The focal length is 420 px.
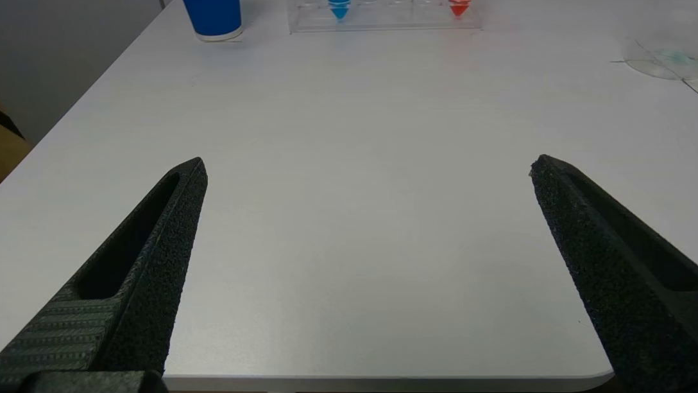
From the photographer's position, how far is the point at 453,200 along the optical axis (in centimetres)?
29.2

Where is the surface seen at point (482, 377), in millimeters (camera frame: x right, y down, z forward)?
(65, 89, 207)

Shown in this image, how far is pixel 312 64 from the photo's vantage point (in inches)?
17.45

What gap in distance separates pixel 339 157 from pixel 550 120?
0.19 m

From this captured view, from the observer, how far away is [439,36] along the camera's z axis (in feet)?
1.59

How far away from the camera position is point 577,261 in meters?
0.10

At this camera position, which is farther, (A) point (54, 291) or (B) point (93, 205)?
(B) point (93, 205)

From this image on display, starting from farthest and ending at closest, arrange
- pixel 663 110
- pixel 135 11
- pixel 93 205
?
pixel 135 11 → pixel 663 110 → pixel 93 205

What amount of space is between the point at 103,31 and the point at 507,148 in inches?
30.05

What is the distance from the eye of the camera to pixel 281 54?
46.1cm

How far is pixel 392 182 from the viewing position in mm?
308

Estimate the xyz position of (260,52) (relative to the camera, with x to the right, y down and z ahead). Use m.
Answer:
(-0.102, -0.165, 0.468)

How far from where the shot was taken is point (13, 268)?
26.3cm

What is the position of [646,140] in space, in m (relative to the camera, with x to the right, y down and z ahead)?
(0.240, -0.046, 0.334)

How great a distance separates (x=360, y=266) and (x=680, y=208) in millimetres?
222

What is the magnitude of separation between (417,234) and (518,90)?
211 mm

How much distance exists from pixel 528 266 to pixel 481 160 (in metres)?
0.10

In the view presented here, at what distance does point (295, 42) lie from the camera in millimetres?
482

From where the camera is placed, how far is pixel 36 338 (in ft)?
0.22

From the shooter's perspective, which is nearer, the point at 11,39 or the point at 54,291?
the point at 54,291

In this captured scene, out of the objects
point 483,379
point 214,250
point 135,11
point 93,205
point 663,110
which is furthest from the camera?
point 135,11

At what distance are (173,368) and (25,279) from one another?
0.13 m

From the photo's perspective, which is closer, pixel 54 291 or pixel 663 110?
pixel 54 291
